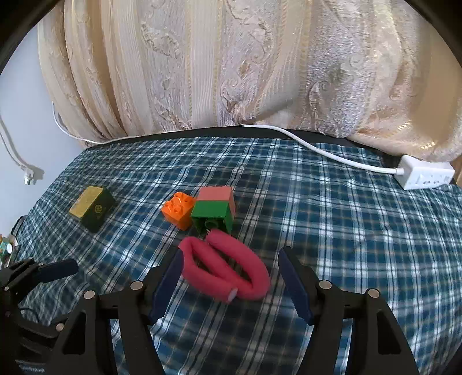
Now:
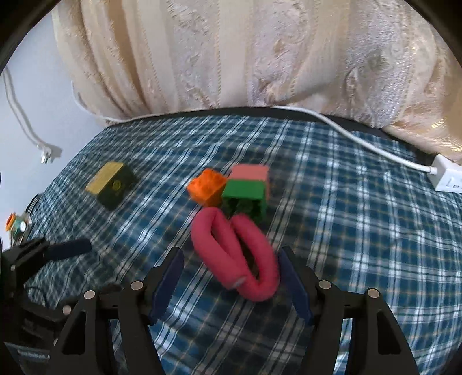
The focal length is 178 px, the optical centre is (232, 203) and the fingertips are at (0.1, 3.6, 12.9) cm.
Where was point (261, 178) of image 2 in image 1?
[226, 198]
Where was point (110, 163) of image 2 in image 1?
[91, 187]
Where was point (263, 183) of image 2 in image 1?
[228, 202]
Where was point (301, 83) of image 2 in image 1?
[266, 102]
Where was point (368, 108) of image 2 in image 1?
[331, 119]
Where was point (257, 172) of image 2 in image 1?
[222, 192]
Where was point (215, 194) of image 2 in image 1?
[185, 215]
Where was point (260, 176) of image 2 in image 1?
[225, 197]
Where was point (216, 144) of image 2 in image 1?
[187, 166]
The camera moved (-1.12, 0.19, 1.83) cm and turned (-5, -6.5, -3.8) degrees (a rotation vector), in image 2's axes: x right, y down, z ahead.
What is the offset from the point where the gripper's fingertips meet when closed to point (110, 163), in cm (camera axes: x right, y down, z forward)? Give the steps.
In image 1: (91, 187)
Lens distortion: too large to triangulate
Estimated depth ≈ 22.6 cm
Right of the camera ≈ -19.1 cm
Down from the camera ≈ -6.2 cm
From the fingertips = (right, down, depth) - fingertips = (-19.1, -6.2, 22.6) - (0.1, 3.6, 12.9) = (-19.2, -9.8, 9.7) cm
Between the fingers? no
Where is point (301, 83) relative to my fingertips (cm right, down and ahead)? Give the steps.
In image 1: (266, 102)
Lens distortion: too large to triangulate
Estimated depth ≈ 22.0 cm
Right of the camera ≈ 11.0 cm
Down from the camera ≈ -19.0 cm
From the fingertips = (right, down, depth) - fingertips = (11.0, -19.0, 22.0) - (0.1, 3.6, 12.9) = (10.9, -22.6, 9.1) cm
Between the fingers? no
